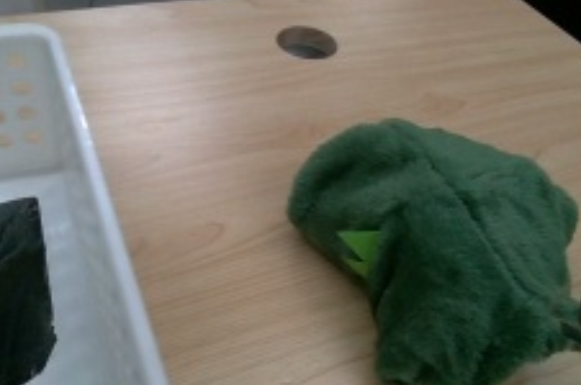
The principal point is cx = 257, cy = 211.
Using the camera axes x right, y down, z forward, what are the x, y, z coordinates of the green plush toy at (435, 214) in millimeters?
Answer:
(75, 1, 234)
